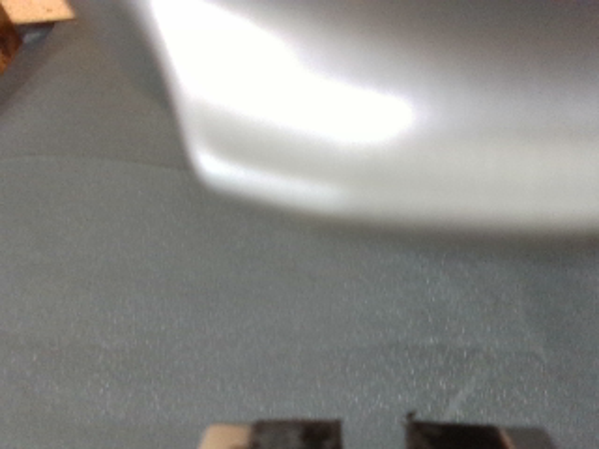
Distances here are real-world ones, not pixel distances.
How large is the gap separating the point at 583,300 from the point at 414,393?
0.311 ft

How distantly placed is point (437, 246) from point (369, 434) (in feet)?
0.332

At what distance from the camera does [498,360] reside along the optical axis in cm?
24.4

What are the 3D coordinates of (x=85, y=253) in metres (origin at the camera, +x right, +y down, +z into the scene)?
(-0.123, 0.017, 0.317)

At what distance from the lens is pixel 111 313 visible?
0.291 m

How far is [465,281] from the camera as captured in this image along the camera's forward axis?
27.1 centimetres

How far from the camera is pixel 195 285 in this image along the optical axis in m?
0.300

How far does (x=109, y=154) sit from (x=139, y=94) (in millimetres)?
67

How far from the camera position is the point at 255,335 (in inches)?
10.76

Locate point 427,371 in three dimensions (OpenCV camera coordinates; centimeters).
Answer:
(5.0, 6.3, 24.3)

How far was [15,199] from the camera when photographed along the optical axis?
0.352 m

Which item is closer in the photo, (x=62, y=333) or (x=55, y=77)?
(x=62, y=333)

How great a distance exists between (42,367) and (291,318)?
119 mm

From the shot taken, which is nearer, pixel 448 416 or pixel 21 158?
pixel 448 416

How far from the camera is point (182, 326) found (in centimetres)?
28.3

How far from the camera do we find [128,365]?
27.1 cm

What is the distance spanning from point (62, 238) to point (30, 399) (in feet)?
0.318

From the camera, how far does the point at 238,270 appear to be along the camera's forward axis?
0.302 metres

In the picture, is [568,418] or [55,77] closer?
[568,418]

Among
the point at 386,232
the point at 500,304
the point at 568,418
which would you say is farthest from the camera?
the point at 386,232

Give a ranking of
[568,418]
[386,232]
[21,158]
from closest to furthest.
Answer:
[568,418], [386,232], [21,158]

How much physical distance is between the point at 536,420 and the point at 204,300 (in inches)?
6.36

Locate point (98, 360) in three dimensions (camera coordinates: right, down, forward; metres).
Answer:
(-0.100, 0.065, 0.273)
